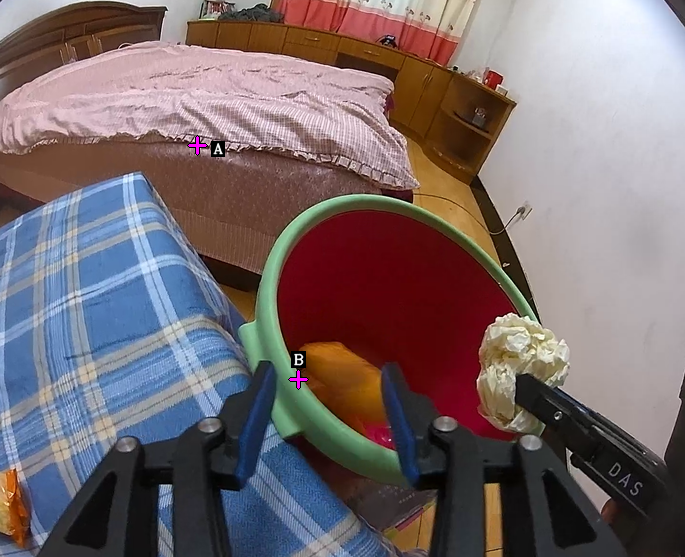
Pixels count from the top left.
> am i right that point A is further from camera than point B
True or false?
True
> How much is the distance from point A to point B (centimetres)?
61.8
